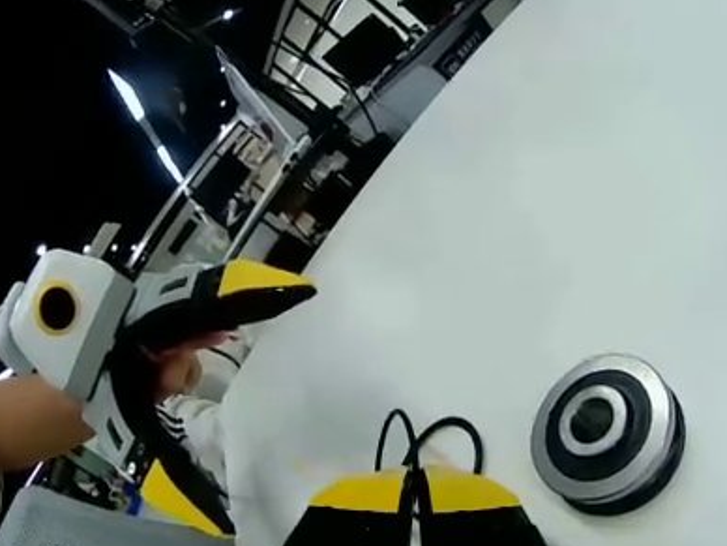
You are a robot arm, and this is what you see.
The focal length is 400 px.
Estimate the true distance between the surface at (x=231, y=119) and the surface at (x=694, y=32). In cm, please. 502.7 centimetres.
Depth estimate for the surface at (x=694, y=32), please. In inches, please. 6.1 inches.
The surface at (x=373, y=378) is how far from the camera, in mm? 234 millimetres.
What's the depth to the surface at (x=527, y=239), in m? 0.192 metres.
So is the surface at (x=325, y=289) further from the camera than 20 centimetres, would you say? Yes.
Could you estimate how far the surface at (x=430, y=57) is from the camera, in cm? 177.4 centimetres.
